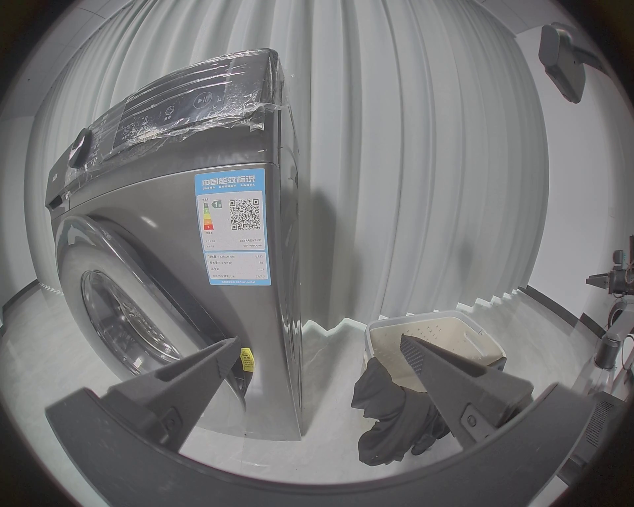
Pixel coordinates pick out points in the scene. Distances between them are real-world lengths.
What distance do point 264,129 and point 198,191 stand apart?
0.08 m

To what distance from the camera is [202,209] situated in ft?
0.45

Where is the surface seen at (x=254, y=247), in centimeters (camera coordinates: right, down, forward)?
(-5.7, -0.5, 15.2)

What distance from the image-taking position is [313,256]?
30.33 inches

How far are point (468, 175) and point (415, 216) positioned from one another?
17.56 inches

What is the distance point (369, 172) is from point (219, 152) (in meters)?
0.69

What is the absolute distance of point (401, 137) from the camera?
0.57 m

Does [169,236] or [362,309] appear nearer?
[169,236]

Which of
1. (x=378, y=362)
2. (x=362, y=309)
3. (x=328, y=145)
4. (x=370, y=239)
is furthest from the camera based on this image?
(x=362, y=309)

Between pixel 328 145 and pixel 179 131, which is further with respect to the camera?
pixel 328 145

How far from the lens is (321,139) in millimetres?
611

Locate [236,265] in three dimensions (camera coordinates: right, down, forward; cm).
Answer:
(-7.8, 1.2, 15.7)

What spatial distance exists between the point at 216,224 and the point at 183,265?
6.5cm

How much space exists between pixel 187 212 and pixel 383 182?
27.97 inches

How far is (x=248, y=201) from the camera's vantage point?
0.14m

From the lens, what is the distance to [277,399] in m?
0.24

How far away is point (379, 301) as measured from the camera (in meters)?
0.82

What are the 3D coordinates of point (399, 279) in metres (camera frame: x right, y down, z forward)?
(0.429, 0.136, 0.836)

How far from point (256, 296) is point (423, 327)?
1.834ft

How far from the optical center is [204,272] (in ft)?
0.52

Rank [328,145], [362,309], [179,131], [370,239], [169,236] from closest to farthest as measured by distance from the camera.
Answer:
1. [179,131]
2. [169,236]
3. [328,145]
4. [370,239]
5. [362,309]

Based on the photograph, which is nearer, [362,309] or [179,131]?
[179,131]

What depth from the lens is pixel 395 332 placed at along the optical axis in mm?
481
